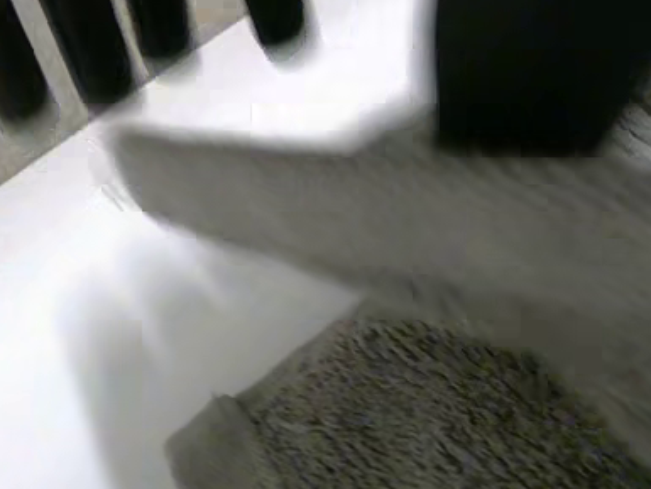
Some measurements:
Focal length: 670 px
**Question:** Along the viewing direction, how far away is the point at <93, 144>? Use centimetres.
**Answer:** approximately 43.6 centimetres

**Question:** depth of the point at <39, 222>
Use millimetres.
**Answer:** approximately 374 millimetres

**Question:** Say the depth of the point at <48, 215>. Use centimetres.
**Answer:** approximately 37.6 centimetres

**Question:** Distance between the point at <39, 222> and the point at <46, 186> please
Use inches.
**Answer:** approximately 1.9 inches

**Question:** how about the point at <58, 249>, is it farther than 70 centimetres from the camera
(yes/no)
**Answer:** no

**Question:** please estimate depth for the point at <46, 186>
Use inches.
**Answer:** approximately 16.3 inches

